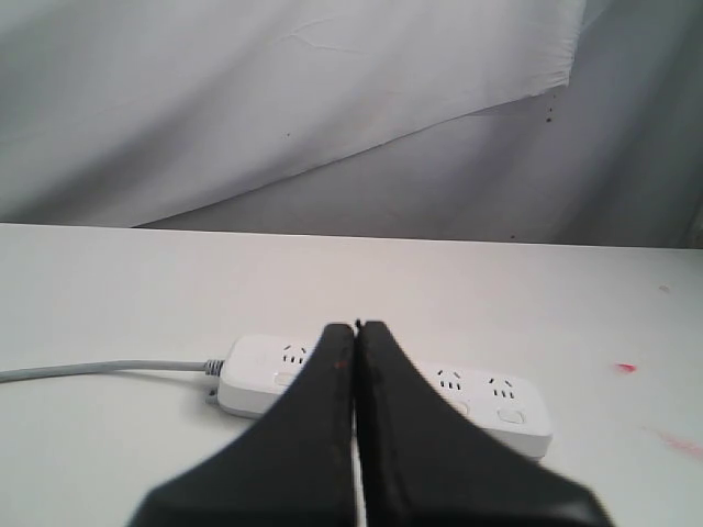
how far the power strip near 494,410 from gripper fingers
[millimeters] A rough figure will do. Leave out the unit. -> 313
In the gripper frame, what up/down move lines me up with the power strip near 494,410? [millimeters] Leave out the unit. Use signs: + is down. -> 186
